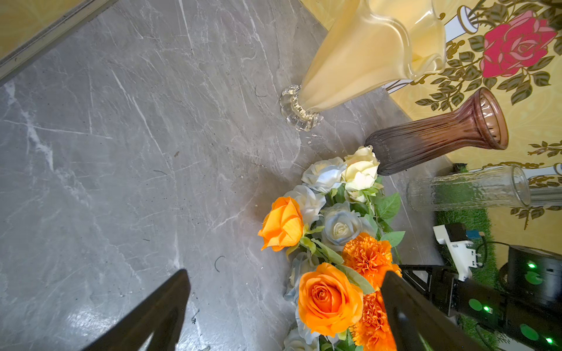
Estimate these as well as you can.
The in-plane displacement between the gripper axis and the orange marigold at 371,333 amounts to 4.2 inches right and 7.1 inches down.
The distance separating the orange rose at 330,299 from the fingertips is 6.4 inches.
Distance from the claw tips to the pale blue rose at 323,174 is estimated at 9.8 inches.
